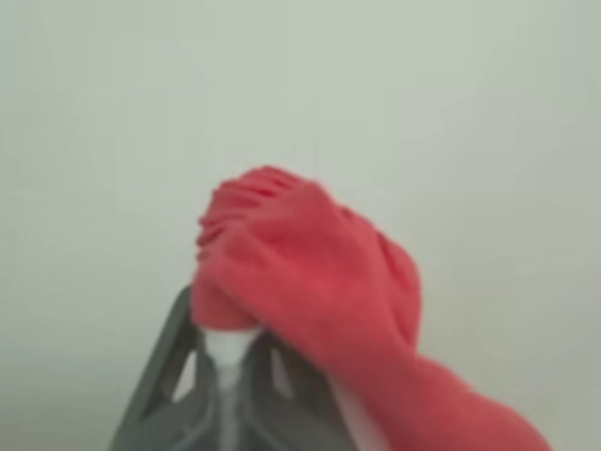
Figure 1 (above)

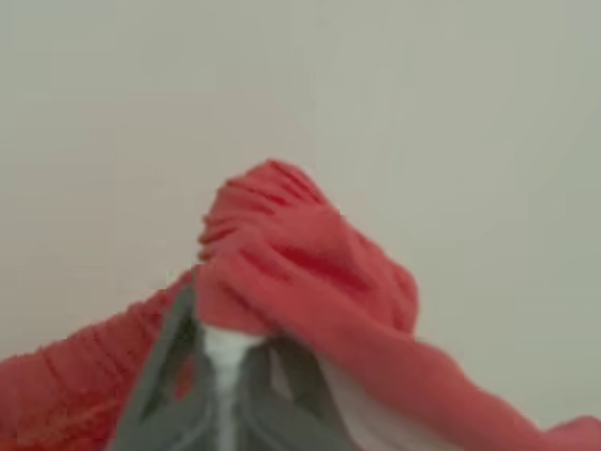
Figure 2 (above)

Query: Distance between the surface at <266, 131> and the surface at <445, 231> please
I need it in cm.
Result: About 13.0 cm.
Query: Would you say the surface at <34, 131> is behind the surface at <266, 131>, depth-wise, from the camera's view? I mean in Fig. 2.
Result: No.
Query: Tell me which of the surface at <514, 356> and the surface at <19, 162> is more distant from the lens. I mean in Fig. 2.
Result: It would be the surface at <514, 356>.
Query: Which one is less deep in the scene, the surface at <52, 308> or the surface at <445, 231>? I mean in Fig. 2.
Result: Looks like the surface at <52, 308>.
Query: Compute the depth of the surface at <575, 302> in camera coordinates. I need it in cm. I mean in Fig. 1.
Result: About 84.7 cm.
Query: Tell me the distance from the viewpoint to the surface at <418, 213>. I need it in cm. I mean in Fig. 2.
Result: 41.8 cm or so.
